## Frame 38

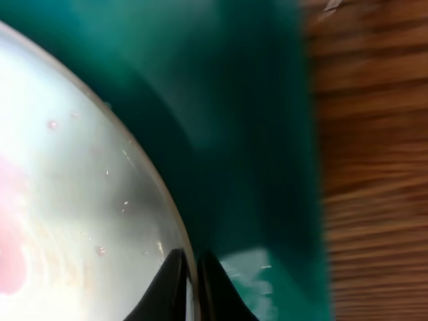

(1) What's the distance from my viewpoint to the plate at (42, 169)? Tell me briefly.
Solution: It's about 9.2 centimeters away.
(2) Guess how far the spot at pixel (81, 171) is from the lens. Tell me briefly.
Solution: Its depth is about 9.1 centimeters.
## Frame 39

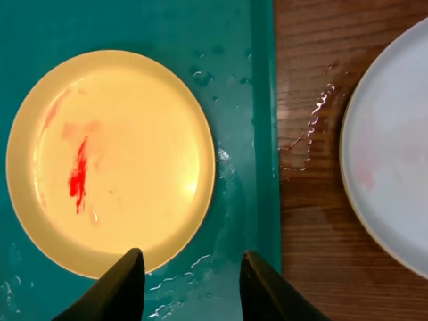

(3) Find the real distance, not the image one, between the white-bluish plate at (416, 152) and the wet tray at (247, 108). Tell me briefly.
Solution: Estimated: 12.0 centimeters.
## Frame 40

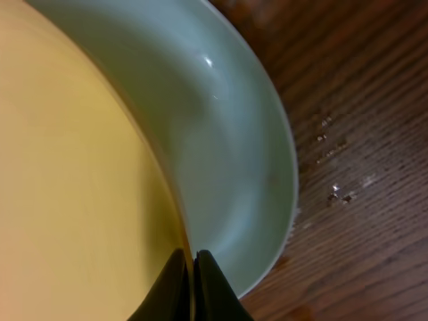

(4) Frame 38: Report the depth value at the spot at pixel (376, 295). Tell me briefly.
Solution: It's about 10.2 centimeters away.
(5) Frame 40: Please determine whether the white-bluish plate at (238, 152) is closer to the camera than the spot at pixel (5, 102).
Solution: Nope
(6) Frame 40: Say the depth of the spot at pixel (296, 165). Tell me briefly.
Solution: 13.2 centimeters, roughly.
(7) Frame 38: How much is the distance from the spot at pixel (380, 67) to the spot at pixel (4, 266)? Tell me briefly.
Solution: Straight line: 14.5 centimeters.
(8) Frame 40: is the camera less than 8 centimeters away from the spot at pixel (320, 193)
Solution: Nope
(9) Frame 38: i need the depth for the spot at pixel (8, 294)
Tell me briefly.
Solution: I'd estimate 11.1 centimeters.
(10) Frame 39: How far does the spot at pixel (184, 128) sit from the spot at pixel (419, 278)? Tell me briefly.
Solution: Approximately 20.0 centimeters.
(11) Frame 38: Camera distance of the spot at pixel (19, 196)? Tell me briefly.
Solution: Maybe 9.6 centimeters.
